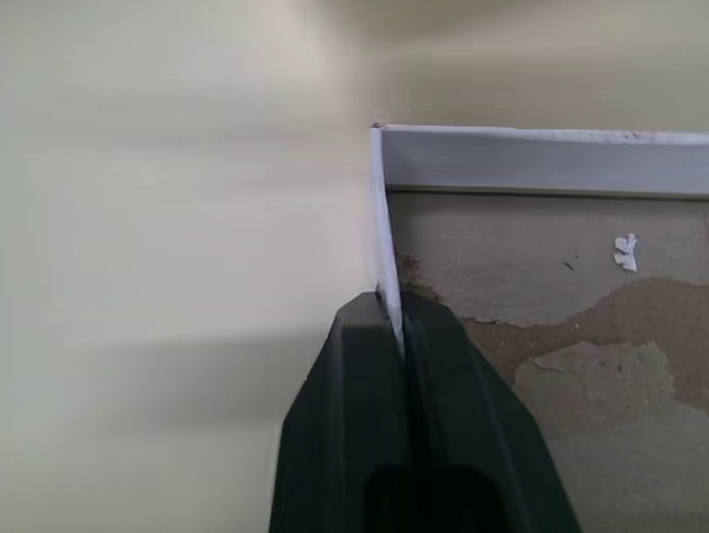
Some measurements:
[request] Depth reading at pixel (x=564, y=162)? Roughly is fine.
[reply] Roughly 11 cm
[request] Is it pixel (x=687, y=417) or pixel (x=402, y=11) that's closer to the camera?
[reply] Pixel (x=687, y=417)
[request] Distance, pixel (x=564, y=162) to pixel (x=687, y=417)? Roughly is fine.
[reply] Roughly 6 cm
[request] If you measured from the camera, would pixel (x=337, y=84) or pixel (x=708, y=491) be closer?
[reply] Pixel (x=708, y=491)
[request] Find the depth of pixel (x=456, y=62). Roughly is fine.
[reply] Roughly 15 cm
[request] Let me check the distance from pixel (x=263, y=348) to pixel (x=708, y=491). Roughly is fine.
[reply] Roughly 9 cm
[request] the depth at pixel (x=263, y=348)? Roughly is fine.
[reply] Roughly 10 cm
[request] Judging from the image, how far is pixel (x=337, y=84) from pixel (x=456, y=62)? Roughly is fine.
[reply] Roughly 4 cm
